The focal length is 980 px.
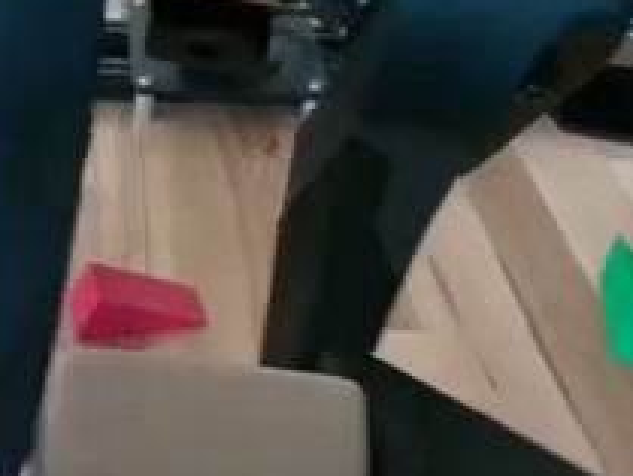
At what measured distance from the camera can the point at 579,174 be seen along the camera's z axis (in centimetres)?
65.0

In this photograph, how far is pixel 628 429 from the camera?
1.608ft

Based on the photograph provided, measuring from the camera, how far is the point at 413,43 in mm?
132

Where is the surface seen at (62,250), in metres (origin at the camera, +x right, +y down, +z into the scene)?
(-0.032, 0.002, 0.122)

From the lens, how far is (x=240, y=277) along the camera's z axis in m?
0.526

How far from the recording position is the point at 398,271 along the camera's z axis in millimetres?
136

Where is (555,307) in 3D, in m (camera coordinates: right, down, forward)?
(0.118, 0.036, 0.549)

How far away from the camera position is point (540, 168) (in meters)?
0.650

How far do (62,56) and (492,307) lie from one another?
0.440 m

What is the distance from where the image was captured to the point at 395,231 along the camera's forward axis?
0.447 feet

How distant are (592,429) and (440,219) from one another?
15.3cm

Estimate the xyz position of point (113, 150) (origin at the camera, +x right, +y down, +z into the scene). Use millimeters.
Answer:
(-125, -54, 596)

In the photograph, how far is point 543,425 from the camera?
1.581ft

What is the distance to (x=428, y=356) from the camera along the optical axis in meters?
0.504

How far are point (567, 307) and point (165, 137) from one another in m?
0.249

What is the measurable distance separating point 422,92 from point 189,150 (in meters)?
0.483

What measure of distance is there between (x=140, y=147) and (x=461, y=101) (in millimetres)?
486
